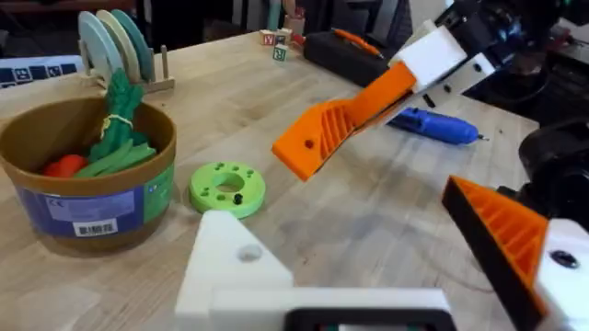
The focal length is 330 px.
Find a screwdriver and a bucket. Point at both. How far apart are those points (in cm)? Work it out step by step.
Screwdriver: at (446, 129), depth ≈ 60.4 cm
Bucket: at (97, 214), depth ≈ 27.4 cm
Difference in the image plane ≈ 45.2 cm
Depth difference = 60.4 - 27.4 = 33.0 cm
Straight-line distance = √(difference in the image plane² + depth difference²) = √(45.2² + 33.0²) = 56.0 cm
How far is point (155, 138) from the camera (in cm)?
36.0
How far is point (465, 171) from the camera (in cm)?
55.7
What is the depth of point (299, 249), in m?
0.360
